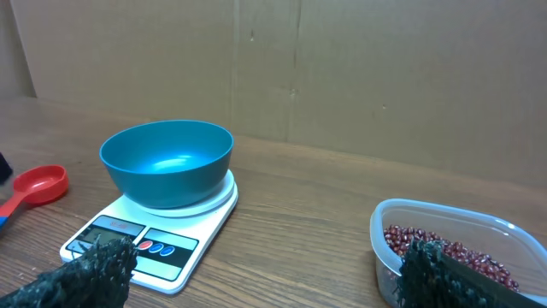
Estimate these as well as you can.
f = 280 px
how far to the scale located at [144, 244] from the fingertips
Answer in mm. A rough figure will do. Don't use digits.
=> Two hundred seventy-three millimetres
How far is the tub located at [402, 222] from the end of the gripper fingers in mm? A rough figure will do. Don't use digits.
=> Two hundred eighty-two millimetres
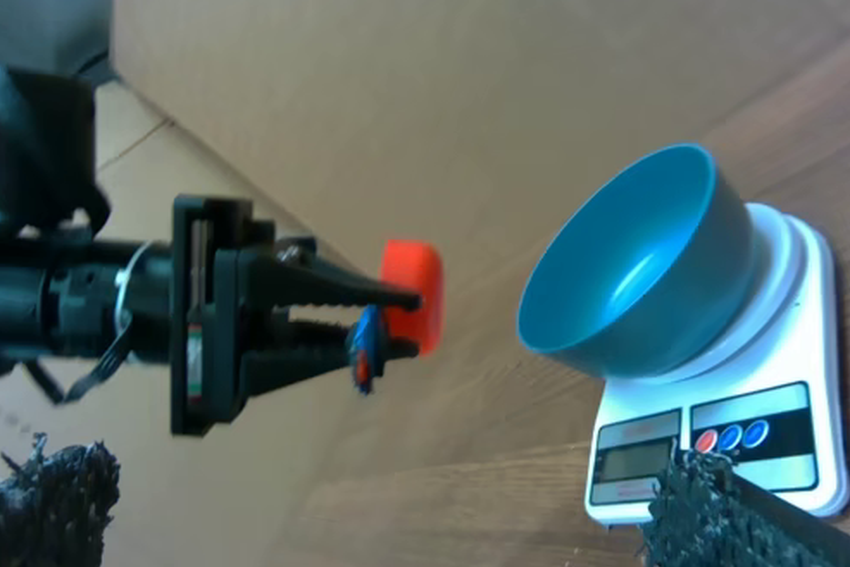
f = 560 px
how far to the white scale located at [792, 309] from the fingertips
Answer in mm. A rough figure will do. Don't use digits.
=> Three hundred ten millimetres
